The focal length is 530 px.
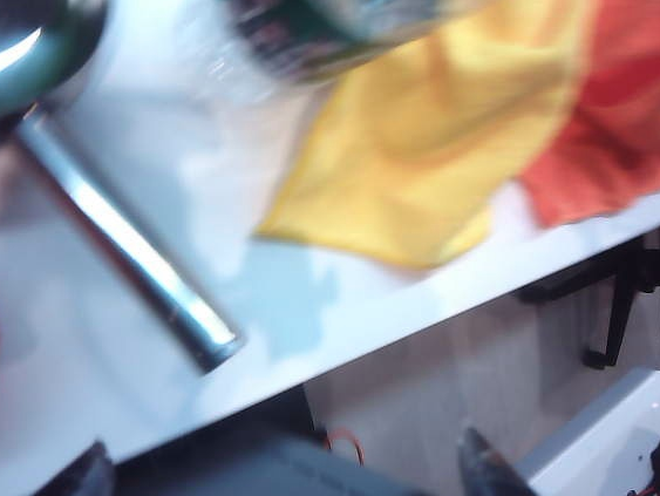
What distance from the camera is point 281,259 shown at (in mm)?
274

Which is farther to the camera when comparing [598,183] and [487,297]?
[598,183]

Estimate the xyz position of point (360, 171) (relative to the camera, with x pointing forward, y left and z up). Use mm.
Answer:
(287, -17, 41)

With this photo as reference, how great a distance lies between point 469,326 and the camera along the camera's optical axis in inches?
54.61

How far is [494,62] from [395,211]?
3.58 inches

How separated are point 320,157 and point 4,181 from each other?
135mm

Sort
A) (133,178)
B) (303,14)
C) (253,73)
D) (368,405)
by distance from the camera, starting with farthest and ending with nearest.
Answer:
(368,405) → (133,178) → (253,73) → (303,14)

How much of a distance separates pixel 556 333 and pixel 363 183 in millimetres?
1490

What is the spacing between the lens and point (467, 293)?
0.35 m

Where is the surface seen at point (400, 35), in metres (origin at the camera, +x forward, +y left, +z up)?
(0.172, -0.023, 0.069)

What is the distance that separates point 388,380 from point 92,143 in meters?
1.10

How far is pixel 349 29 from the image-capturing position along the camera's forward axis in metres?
0.16

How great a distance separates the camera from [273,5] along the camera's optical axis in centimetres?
17.0

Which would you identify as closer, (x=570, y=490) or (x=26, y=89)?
(x=26, y=89)

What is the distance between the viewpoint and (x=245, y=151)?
26.5 cm

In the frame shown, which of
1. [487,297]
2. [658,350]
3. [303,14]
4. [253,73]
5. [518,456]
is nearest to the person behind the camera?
[303,14]

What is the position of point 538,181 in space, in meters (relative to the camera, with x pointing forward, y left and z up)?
(0.372, -0.146, 0.047)

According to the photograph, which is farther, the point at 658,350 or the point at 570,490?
the point at 658,350

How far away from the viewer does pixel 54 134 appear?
171 mm

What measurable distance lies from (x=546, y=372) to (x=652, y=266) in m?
0.42

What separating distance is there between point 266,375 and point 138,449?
66 millimetres

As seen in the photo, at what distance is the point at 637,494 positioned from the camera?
1.545 feet

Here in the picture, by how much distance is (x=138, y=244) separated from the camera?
169 mm
